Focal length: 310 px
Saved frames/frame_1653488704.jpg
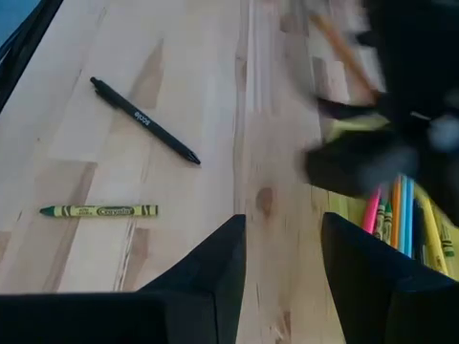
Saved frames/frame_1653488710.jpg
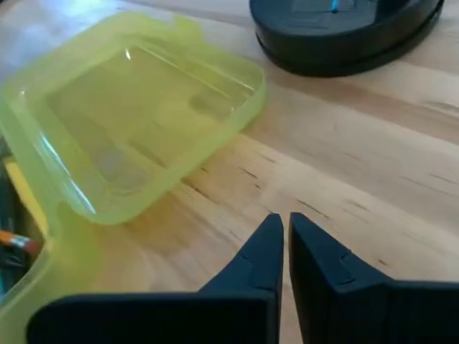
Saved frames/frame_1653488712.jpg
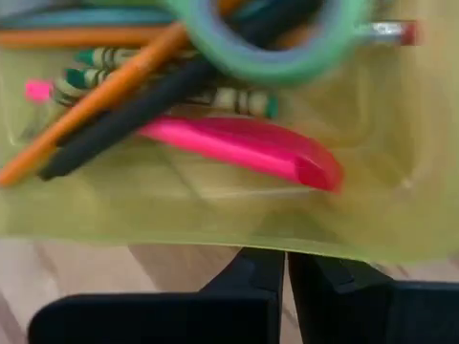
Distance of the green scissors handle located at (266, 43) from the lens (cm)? ~9.5 centimetres
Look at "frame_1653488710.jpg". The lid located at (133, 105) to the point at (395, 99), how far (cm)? ~19.8 centimetres
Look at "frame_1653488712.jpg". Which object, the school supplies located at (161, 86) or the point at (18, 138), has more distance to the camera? the point at (18, 138)
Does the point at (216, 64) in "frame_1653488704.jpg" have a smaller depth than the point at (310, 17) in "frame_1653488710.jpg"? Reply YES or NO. NO
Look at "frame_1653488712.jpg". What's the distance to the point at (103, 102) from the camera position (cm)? ~11.7 centimetres
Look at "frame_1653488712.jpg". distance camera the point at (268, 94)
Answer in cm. ~10.6 centimetres
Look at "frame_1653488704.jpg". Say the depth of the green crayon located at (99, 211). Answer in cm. ~26.4 centimetres
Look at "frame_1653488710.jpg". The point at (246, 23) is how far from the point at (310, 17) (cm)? ~8.8 centimetres
